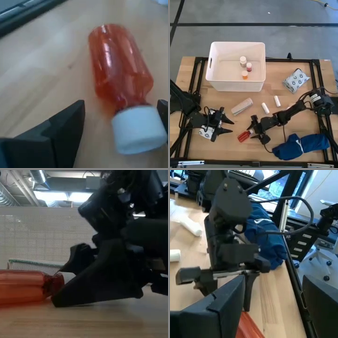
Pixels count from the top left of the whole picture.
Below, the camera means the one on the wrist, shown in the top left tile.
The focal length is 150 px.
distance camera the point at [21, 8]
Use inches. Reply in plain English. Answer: The depth of the point at [21, 8] is 8.7 in.
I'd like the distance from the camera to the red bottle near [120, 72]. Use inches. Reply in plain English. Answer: The estimated depth of the red bottle near [120, 72] from the camera is 3.8 in.
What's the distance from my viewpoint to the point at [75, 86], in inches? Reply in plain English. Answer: Along the camera's viewing axis, the point at [75, 86] is 5.1 in out.
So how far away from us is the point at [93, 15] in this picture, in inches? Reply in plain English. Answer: The distance between the camera and the point at [93, 15] comes out to 8.2 in.
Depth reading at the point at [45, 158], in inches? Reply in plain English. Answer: Along the camera's viewing axis, the point at [45, 158] is 1.8 in out.
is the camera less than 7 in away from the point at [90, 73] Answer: Yes.
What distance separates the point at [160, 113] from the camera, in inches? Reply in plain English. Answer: From the viewpoint of this photo, the point at [160, 113] is 3.6 in away.
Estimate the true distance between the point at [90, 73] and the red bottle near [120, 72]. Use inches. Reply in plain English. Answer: The distance of the point at [90, 73] from the red bottle near [120, 72] is about 1.8 in.
